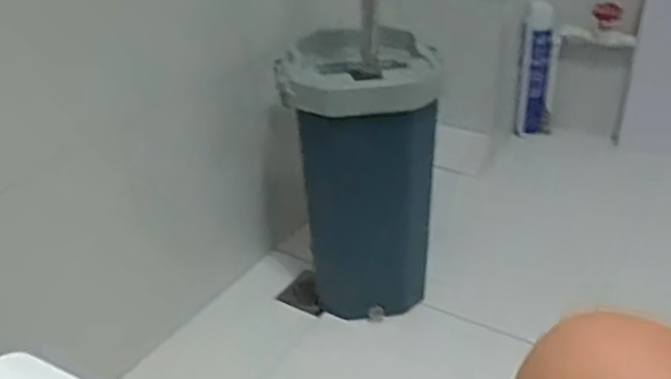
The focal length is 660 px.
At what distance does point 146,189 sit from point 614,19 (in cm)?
133.5

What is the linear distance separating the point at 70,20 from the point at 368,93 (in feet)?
1.821

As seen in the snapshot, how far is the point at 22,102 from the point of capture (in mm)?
1240

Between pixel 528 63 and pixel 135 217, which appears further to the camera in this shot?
pixel 528 63

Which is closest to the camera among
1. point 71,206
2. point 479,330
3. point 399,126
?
point 399,126

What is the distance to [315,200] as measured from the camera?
114.6 cm

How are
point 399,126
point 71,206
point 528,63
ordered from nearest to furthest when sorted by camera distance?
point 399,126, point 71,206, point 528,63

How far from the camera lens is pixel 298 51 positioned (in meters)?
1.176

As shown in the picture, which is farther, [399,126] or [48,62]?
[48,62]

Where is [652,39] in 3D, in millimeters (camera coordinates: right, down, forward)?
(423, -200, 880)

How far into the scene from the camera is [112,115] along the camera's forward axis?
123.5cm

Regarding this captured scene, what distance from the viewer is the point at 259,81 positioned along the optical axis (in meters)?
1.278

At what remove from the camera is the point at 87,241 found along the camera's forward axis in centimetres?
134.9

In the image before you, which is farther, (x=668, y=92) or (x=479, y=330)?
(x=479, y=330)

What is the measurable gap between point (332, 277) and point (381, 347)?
15.7 centimetres

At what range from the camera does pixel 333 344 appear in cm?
121.1

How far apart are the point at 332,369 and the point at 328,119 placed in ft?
1.535

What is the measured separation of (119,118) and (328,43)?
0.417 m

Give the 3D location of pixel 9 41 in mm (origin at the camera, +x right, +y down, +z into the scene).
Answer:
(-595, -270, 1207)

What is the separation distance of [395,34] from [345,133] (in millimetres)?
274

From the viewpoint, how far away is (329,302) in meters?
1.265

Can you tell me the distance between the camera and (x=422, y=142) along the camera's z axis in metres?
1.041

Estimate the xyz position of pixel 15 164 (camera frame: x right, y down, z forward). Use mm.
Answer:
(-627, -49, 1294)
